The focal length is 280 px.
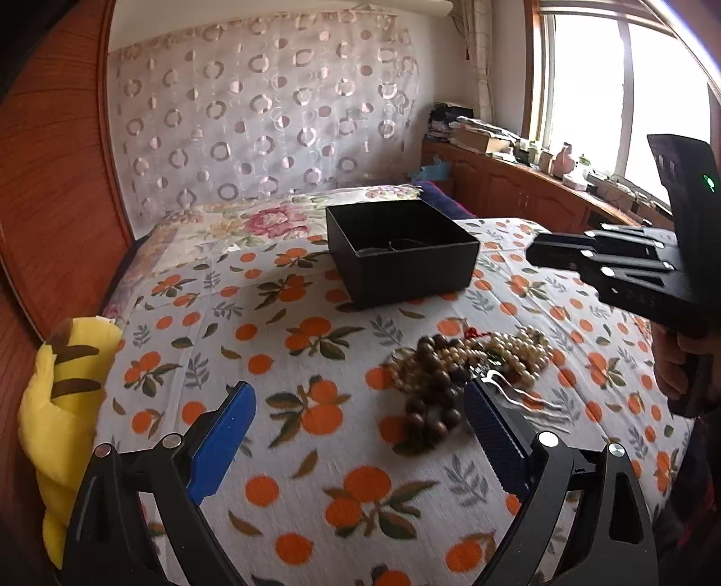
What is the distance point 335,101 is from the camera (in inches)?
63.86

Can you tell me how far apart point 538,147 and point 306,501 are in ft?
6.859

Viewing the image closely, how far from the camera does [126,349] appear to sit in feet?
0.677

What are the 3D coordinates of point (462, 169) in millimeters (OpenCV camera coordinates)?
(730, -982, 1722)

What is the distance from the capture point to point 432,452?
15.4 centimetres

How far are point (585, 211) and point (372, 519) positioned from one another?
1.480 meters

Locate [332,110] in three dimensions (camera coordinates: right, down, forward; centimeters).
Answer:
(-20.3, -144.5, 166.2)

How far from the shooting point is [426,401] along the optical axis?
6.65 inches

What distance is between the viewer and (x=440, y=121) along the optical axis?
181.0 centimetres

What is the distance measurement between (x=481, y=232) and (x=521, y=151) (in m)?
1.707

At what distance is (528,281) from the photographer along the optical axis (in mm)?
301

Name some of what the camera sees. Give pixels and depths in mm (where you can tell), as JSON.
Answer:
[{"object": "open black box", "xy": [400, 252], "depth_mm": 226}, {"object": "cluttered wooden cabinet", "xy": [518, 180], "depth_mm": 1307}, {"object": "floral quilt", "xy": [253, 226], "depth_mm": 1056}, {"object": "silver hairpin", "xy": [518, 391], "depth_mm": 185}, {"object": "yellow plush toy", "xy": [58, 406]}]

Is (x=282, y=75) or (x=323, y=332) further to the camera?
(x=282, y=75)

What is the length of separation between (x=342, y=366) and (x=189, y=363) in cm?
13.3

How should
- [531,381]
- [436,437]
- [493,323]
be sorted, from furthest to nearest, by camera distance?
[493,323], [531,381], [436,437]

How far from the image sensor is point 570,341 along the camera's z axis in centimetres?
22.3

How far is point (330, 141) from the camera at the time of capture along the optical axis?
5.979 feet
